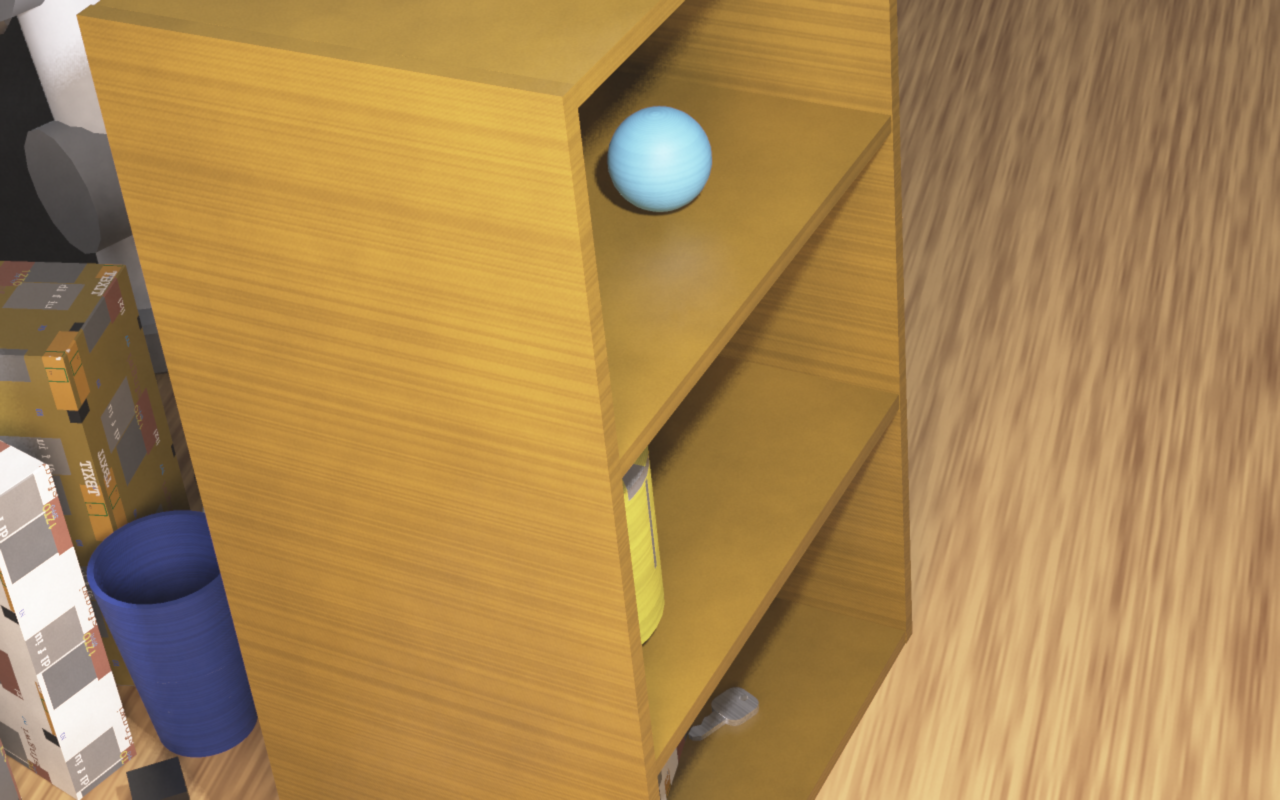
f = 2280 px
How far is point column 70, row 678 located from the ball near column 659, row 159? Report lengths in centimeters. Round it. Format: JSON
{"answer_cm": 38}
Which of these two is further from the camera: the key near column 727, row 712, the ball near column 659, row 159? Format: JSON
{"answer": "key"}
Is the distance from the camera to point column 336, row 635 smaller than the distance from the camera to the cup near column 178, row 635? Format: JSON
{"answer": true}
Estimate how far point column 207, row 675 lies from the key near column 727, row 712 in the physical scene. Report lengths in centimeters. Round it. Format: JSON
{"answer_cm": 24}
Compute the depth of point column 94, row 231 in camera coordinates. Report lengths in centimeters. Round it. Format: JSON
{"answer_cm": 127}
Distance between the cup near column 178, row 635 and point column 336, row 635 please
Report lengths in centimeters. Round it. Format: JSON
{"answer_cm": 17}
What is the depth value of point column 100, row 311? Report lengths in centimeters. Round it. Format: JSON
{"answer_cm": 103}
